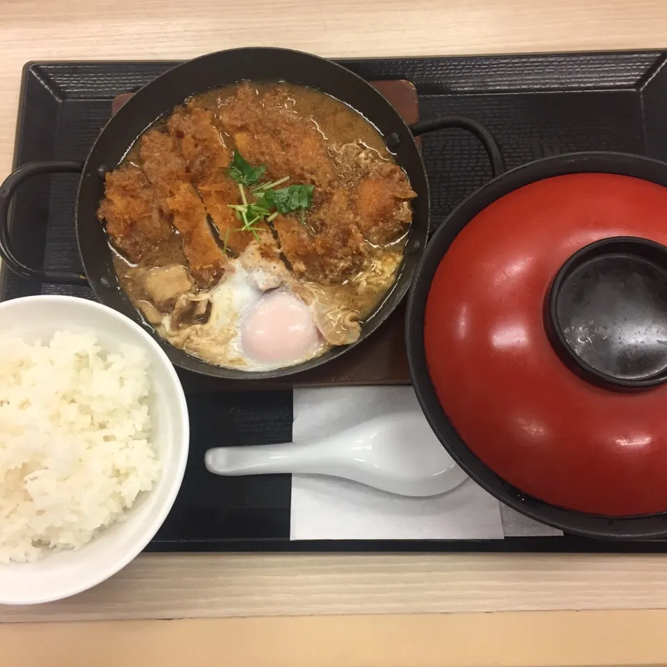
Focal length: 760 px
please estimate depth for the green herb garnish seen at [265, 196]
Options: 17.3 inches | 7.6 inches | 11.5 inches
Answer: 17.3 inches
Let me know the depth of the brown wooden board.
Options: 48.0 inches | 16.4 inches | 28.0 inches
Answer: 16.4 inches
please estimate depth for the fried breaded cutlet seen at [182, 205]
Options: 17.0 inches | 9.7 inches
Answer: 17.0 inches
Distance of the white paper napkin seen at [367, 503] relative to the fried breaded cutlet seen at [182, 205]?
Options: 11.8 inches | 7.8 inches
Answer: 7.8 inches
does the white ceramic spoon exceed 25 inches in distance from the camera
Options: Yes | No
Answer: No
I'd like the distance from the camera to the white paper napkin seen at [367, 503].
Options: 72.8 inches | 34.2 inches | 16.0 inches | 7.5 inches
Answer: 16.0 inches
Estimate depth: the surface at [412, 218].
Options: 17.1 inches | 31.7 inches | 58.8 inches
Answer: 17.1 inches
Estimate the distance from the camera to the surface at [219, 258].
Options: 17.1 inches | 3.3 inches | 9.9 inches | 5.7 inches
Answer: 17.1 inches
